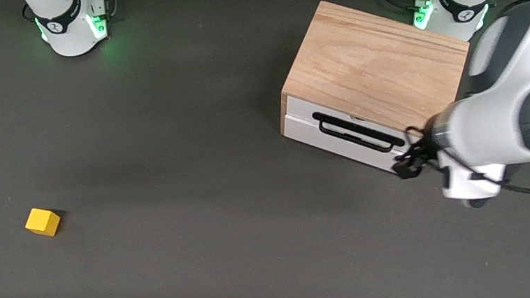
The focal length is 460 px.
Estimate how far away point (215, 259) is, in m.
1.054
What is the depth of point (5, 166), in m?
1.159
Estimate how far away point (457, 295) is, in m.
1.000
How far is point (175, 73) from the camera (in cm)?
123.3
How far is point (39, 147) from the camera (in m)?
1.174
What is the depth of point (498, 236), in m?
1.043
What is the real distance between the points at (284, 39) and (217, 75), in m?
0.212
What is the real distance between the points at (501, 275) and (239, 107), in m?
0.734
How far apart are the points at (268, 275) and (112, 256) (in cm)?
36.7
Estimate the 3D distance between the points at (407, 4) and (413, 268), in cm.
72.7
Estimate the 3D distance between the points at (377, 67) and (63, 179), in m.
0.790
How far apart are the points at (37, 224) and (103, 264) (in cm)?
17.5
